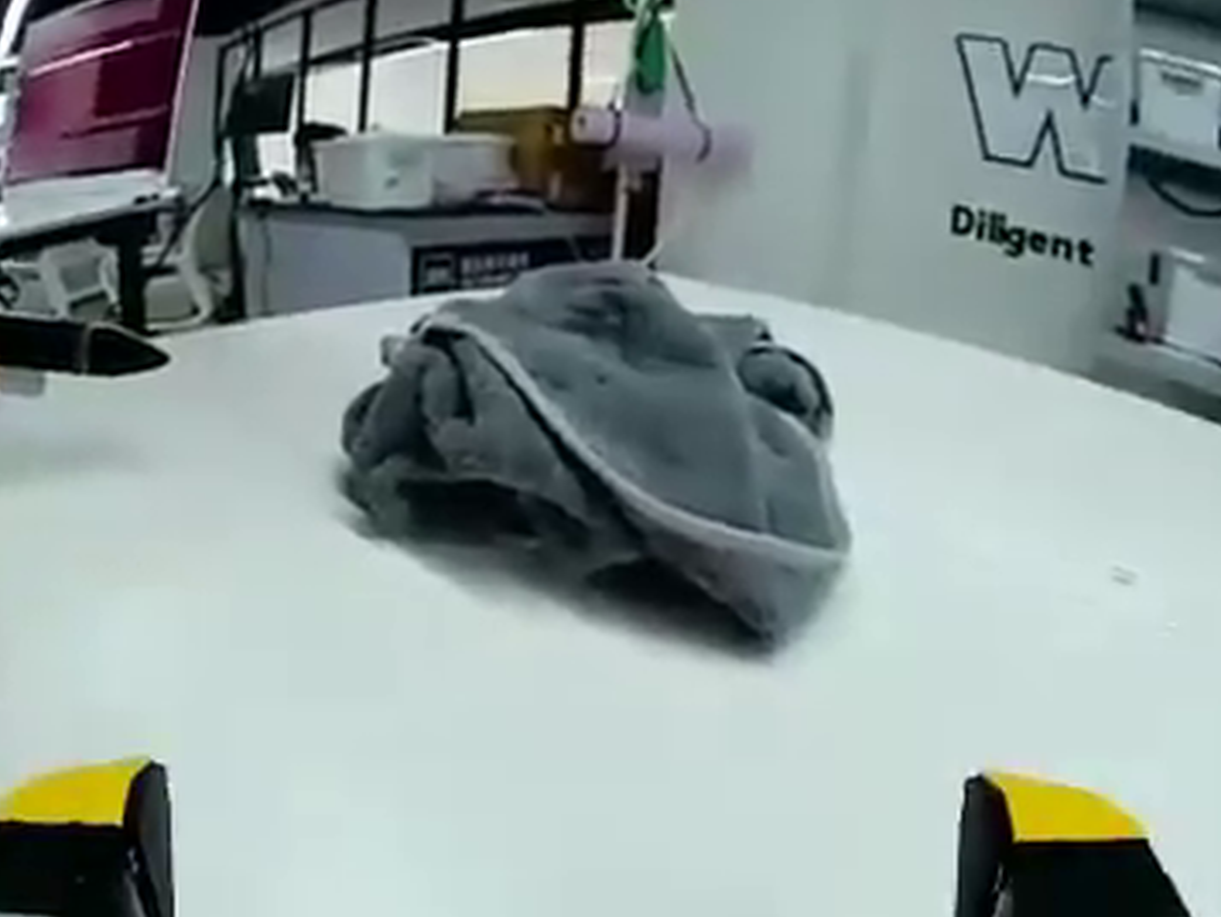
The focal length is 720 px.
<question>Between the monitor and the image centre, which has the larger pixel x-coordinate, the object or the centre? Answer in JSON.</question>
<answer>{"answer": "the centre"}</answer>
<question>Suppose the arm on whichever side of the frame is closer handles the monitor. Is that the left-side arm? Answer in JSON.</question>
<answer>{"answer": "yes"}</answer>
